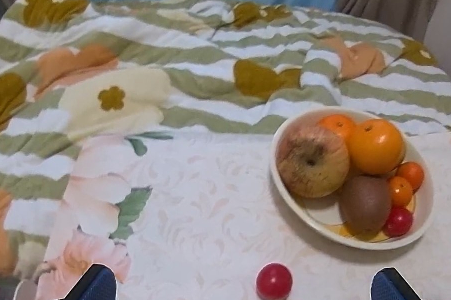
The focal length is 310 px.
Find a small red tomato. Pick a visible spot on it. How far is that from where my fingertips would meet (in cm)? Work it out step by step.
Where the fingertips would meet: at (244, 260), depth ~ 13.1 cm
Small red tomato: at (273, 284), depth ~ 24.3 cm
Forward = object depth - fingertip depth = 24.3 - 13.1 = 11.2 cm
Right of the fingertips ~ 2.3 cm
Down from the fingertips ~ 5.1 cm
Distance = sqrt(forward**2 + right**2 + down**2) = sqrt(11.2**2 + 2.3**2 + 5.1**2) = 12.5 cm
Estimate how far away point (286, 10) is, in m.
1.038
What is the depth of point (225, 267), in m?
0.273
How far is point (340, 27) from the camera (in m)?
1.039
